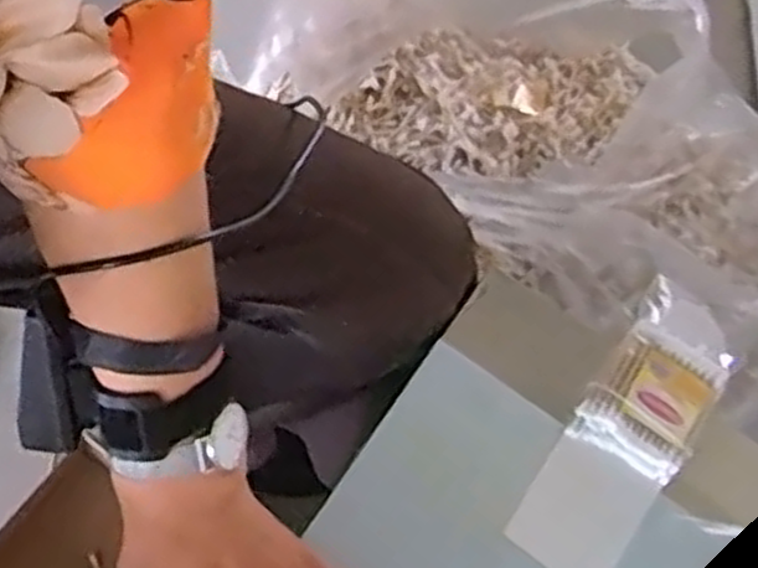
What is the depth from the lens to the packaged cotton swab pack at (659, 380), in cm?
53.4
